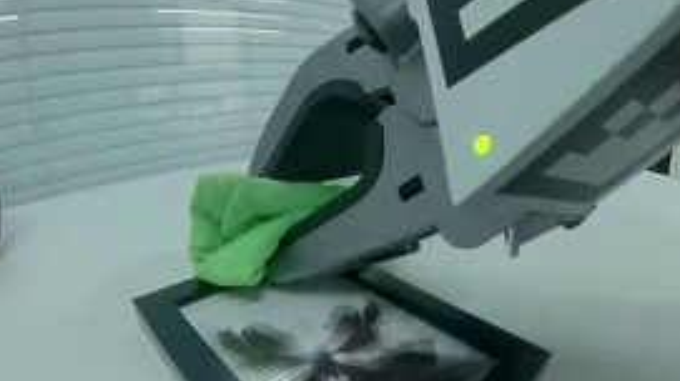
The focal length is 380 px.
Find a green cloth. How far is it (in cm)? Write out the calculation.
Location: (244, 219)
Endpoints: (260, 281), (269, 181)
Span in pixels = sqrt((269 - 260)**2 + (281 - 181)**2) = 100 px
Actual span ~ 4.5 cm
Distance from the camera = focal length * actual span / span in pixels = 380 * 4.5 / 100 = 17.1 cm
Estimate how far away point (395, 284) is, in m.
0.191
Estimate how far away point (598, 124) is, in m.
0.077
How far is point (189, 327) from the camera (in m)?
0.151
